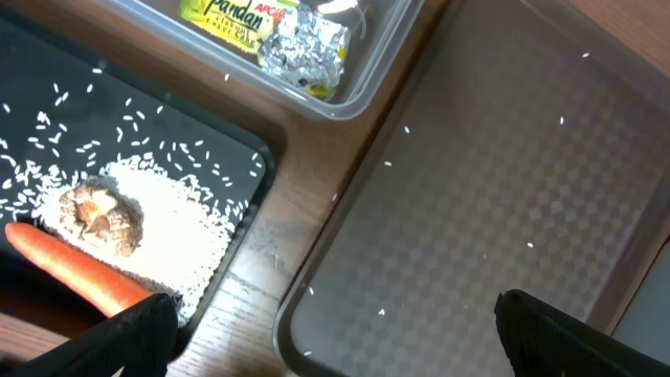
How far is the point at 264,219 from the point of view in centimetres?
29.3

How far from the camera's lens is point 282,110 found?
0.29 m

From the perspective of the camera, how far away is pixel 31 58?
10.15 inches

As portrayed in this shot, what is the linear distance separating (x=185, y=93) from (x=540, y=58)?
1.058 feet

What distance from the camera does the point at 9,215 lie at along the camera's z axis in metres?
0.26

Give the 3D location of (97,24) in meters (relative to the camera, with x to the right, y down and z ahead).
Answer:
(-0.190, -0.130, 0.265)

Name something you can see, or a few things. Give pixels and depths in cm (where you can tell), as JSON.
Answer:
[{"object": "rice", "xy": [179, 214], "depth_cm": 27.7}, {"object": "black tray", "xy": [262, 172], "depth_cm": 28.7}, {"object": "clear tub", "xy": [365, 89]}, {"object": "wrapper", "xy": [304, 47], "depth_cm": 27.2}]

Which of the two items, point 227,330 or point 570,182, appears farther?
point 570,182

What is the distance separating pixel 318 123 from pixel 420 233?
13.4 cm

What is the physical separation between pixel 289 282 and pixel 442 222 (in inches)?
5.83

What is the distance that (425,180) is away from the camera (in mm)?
308

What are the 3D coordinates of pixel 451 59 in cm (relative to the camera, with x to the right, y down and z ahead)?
(10.3, -11.8, 30.6)

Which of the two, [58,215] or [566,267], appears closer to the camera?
[58,215]

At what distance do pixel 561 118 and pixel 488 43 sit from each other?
4.04 inches

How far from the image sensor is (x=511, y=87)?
1.035 ft

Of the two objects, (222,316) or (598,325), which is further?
(598,325)

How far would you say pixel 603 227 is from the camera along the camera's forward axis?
0.34m

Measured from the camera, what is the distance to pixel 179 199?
0.908 ft
